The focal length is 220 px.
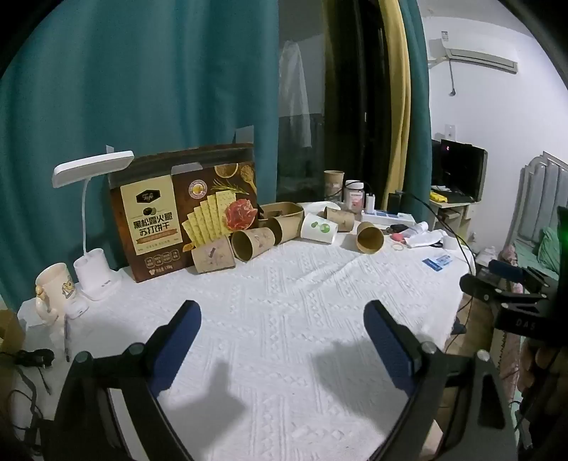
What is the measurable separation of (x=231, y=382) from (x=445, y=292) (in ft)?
1.435

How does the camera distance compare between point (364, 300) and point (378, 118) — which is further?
point (378, 118)

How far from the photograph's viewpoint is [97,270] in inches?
14.19

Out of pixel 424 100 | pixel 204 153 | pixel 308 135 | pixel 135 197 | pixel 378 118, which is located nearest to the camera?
pixel 135 197

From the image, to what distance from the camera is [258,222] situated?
583 mm

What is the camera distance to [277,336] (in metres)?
0.307

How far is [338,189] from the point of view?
755 mm

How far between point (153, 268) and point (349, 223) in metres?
0.521

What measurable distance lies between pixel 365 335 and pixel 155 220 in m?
0.443

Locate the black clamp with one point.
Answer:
[522,312]

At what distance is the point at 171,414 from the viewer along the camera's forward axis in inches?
6.88

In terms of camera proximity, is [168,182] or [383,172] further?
[383,172]

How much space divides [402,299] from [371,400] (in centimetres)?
22.0

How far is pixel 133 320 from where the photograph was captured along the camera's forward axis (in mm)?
309

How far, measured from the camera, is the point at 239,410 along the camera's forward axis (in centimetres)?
19.7

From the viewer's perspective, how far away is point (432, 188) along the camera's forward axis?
1.313 meters

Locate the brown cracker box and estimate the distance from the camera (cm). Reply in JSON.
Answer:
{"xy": [185, 213], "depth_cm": 43.1}

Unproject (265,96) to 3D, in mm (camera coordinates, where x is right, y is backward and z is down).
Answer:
(-44, -491, -389)

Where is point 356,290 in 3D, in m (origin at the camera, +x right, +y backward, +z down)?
(0.144, -0.397, 0.094)
